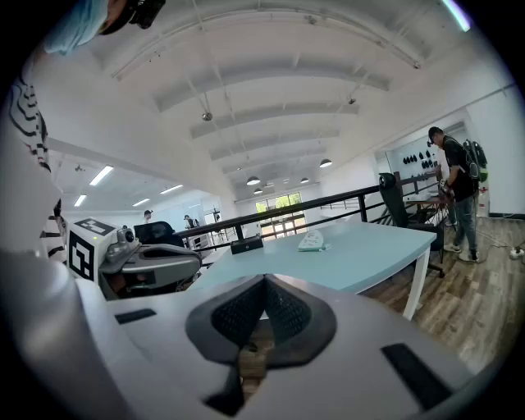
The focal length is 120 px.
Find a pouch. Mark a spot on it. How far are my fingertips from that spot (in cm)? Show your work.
Where the fingertips would meet: pixel (257, 269), depth ~ 10.7 cm
Pouch: pixel (312, 240), depth ~ 71.8 cm
Forward = object depth - fingertip depth = 71.8 - 10.7 = 61.1 cm
Right of the fingertips ~ 29.5 cm
Down from the fingertips ~ 12.5 cm
Straight-line distance = sqrt(forward**2 + right**2 + down**2) = sqrt(61.1**2 + 29.5**2 + 12.5**2) = 69.0 cm
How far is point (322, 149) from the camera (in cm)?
582.9
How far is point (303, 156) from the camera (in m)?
5.82
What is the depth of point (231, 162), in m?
5.24
